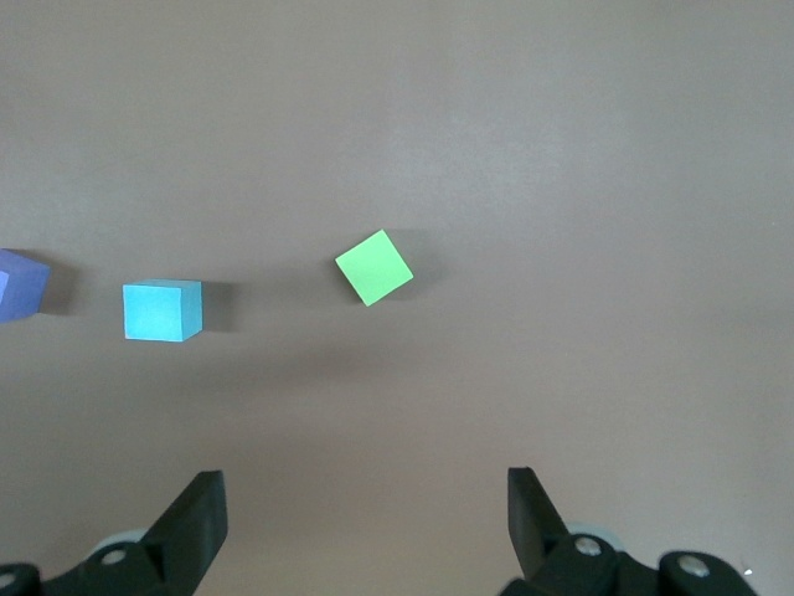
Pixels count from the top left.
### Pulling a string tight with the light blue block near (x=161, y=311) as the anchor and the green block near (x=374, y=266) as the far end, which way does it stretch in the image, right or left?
right

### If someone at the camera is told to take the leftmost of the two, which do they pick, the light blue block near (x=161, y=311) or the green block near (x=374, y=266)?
the light blue block

